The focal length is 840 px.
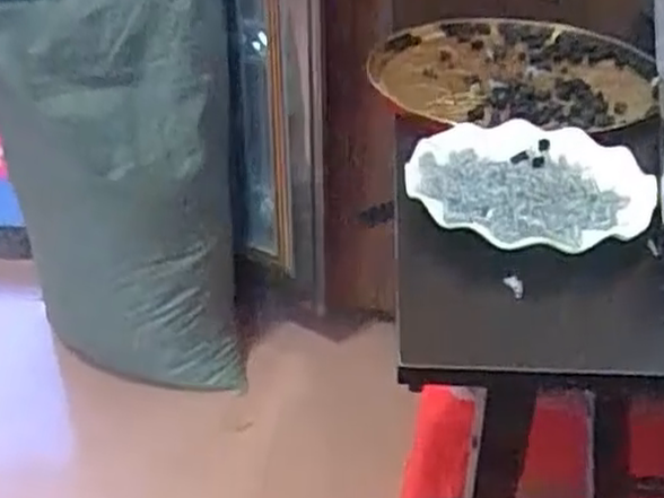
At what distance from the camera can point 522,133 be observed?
0.717 m

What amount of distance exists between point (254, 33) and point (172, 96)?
179mm

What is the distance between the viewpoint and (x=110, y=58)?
1.396 metres

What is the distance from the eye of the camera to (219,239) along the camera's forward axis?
159.6cm

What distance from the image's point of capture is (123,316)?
153.3 centimetres

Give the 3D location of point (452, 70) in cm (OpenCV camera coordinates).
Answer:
(12.9, -19.2, 89.7)

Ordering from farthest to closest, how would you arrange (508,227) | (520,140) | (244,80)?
(244,80), (520,140), (508,227)

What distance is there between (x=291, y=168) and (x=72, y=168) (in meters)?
0.426

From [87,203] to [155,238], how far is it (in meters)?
0.133

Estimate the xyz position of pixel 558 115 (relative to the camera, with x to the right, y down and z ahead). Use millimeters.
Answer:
(214, -126, 790)

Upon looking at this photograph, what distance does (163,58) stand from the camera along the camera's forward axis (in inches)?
53.73

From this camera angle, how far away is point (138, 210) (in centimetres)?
150.6

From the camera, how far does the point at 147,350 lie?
1.563 m

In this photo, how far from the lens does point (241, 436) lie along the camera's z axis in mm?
1543

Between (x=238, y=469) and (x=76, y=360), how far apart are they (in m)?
0.381

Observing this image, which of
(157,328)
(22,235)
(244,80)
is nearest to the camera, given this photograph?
(244,80)

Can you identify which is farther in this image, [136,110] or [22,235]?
[22,235]

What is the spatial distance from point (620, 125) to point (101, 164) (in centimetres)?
96.2

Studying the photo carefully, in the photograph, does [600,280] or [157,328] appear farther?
[157,328]

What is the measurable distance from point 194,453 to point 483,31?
97.2 centimetres

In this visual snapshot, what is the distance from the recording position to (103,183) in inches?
58.19

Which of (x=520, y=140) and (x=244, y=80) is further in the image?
(x=244, y=80)

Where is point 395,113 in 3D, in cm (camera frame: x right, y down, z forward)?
(6.3, -13.4, 82.8)
